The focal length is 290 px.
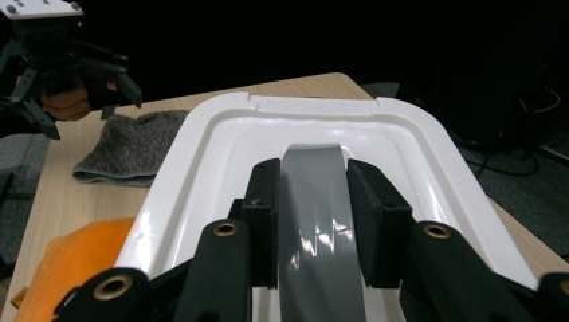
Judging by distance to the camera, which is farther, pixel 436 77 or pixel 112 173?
pixel 436 77

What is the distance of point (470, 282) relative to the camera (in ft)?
0.175

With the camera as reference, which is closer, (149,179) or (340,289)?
(340,289)

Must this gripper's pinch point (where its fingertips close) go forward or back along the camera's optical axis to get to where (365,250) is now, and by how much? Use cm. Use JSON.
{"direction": "back", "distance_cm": 3.3}

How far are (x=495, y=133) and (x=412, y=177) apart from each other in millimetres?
1699

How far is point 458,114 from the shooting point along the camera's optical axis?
5.184 ft

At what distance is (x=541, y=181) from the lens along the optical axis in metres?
1.468

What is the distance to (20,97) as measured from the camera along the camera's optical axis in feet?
0.942

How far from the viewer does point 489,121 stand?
148.5cm

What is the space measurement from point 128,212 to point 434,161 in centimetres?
36.9

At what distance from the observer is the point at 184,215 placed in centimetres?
12.8

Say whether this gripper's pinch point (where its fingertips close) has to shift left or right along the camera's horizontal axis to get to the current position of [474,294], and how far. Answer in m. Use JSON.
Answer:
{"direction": "right", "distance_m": 0.024}

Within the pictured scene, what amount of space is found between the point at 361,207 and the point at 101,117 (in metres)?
0.577

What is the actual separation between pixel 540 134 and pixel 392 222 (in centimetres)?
196.3

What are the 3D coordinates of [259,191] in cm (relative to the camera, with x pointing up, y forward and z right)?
(-0.8, 8.0, -0.7)

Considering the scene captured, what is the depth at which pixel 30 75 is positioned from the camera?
0.306 metres

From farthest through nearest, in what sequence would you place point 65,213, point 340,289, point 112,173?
point 112,173
point 65,213
point 340,289

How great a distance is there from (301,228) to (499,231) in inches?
3.51

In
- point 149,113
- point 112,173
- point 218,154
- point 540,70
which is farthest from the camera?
point 540,70

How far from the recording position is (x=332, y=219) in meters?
0.082

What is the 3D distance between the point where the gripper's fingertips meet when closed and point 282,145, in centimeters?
6.5

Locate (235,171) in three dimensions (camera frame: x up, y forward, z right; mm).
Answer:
(-5, 156, -26)

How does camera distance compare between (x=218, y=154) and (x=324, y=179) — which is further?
(x=218, y=154)

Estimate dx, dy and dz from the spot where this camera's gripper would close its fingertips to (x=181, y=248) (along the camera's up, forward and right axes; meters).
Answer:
(-0.025, 0.000, -0.049)

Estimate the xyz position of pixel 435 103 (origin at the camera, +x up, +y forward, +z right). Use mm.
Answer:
(327, 1629, 852)

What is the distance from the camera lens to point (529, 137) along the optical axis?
155.8 cm

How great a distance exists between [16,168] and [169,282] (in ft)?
5.804
